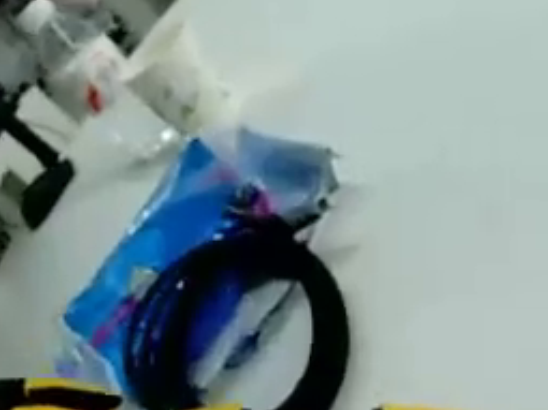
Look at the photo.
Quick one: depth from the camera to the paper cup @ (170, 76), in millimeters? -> ~301 mm
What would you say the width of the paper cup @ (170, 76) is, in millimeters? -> ~51 mm
